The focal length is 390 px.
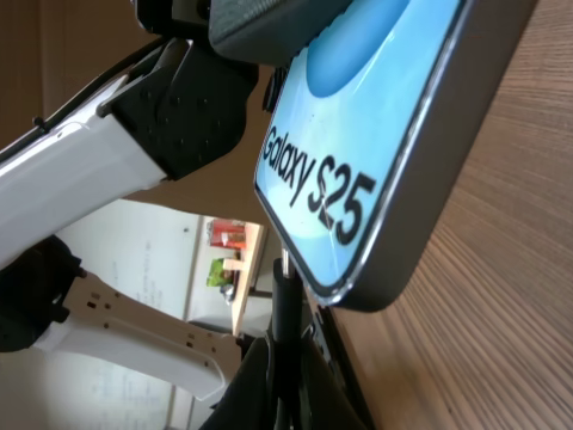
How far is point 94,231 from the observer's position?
226.3 centimetres

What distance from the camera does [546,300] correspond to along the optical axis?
23.8 centimetres

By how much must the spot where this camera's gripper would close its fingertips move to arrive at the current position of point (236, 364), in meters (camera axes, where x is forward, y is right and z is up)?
(0.328, -0.054, -0.129)

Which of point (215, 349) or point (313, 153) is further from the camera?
point (215, 349)

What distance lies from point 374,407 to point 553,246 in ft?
0.899

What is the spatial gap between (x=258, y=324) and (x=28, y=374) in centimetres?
160.6

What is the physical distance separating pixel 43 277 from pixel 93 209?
12.3 cm

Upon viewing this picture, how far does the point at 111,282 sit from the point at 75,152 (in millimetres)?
2422

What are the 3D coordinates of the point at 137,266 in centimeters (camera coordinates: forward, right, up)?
(238.6, -91.6, -32.1)

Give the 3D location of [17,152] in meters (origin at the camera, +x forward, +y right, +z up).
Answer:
(0.237, -0.166, 0.039)

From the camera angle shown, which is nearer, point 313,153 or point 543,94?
point 313,153

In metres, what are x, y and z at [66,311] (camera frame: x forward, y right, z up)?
(0.327, -0.187, -0.082)

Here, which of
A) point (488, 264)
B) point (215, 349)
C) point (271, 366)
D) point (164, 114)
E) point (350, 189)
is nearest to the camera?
point (350, 189)

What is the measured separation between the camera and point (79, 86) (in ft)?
2.723

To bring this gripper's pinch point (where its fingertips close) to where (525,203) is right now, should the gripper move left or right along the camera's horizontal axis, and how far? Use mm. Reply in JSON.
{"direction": "right", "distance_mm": 165}

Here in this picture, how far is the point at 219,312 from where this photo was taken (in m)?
2.579

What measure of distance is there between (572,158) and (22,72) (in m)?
0.968

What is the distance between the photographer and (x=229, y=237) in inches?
88.99

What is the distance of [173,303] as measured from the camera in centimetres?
251.7

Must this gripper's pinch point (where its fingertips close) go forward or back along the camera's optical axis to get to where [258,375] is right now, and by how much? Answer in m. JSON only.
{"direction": "back", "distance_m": 0.024}

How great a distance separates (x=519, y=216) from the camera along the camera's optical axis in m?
0.269

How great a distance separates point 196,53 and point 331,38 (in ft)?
0.407

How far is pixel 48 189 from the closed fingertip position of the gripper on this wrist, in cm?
20.9

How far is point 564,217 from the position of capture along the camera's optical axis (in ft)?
0.771

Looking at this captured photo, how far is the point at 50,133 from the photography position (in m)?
0.223

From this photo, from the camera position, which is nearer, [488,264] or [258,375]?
[258,375]

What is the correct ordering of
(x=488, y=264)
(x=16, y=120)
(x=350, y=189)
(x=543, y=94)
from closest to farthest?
(x=350, y=189) < (x=543, y=94) < (x=488, y=264) < (x=16, y=120)
